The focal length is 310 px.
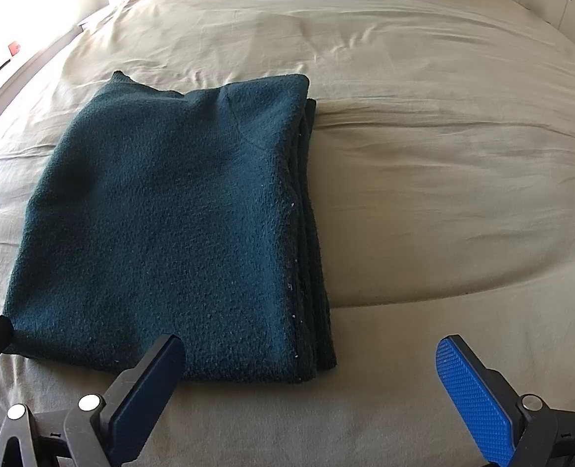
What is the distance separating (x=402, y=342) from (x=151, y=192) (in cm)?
17.1

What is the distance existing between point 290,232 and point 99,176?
142 mm

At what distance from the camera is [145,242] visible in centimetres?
15.8

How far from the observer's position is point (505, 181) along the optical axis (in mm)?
220

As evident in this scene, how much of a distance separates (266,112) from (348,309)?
14.1 centimetres

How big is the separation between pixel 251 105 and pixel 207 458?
0.230m

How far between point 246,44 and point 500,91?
374mm

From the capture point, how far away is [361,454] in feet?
0.405

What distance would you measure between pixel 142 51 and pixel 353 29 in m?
0.369

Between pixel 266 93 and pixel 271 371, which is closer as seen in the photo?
pixel 271 371

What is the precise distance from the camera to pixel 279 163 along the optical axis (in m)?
0.162

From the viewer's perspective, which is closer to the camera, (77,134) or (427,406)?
(427,406)

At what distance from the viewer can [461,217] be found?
0.200m

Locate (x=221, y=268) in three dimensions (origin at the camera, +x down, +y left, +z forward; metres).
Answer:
(0.017, 0.033, 0.147)

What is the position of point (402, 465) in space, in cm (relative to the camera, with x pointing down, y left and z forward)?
(12.3, -5.8, 11.8)

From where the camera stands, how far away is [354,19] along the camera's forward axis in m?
0.452

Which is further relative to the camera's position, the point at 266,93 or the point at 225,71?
the point at 225,71

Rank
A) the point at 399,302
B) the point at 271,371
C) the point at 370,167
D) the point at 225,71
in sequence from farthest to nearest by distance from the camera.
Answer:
the point at 225,71
the point at 370,167
the point at 399,302
the point at 271,371

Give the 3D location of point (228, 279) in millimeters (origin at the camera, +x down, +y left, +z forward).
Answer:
(22, 29, 144)

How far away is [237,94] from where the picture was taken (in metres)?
0.219

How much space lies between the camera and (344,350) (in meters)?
0.155

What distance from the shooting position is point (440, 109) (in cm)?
27.9

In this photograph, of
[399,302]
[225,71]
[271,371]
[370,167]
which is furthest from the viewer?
[225,71]
